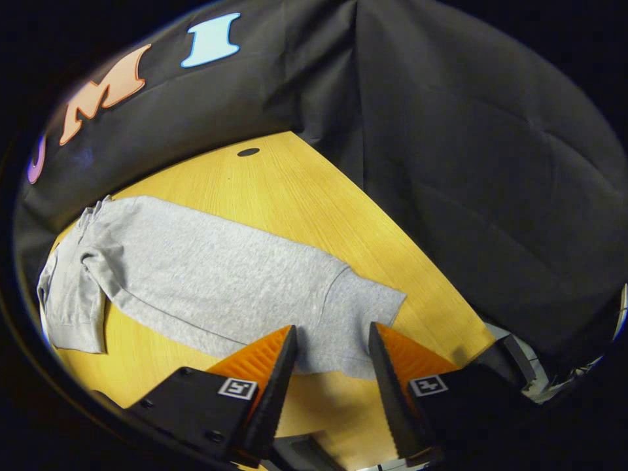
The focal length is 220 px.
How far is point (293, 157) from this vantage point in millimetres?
405

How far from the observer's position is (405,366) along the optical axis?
0.076m

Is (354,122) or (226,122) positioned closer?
(226,122)

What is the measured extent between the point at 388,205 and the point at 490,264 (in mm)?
452

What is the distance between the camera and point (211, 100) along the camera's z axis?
417 mm

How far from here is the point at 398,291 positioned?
160mm

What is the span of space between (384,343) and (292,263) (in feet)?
0.390

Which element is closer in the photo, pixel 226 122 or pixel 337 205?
pixel 337 205

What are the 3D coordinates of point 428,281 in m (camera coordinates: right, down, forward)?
(0.105, 0.048, 0.168)

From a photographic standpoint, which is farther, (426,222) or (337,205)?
(426,222)

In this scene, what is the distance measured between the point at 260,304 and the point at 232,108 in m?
0.594

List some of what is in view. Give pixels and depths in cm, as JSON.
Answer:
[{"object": "cuff", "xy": [364, 314], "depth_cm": 15.0}]

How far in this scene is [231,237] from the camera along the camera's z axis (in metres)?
0.231

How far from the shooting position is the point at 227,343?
0.136 m

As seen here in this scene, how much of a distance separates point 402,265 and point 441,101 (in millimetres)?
525

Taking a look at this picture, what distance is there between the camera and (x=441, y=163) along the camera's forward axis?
0.485 meters

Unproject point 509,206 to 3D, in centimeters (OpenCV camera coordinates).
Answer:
(50.4, -9.4, 36.5)

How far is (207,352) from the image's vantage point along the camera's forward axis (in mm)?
131
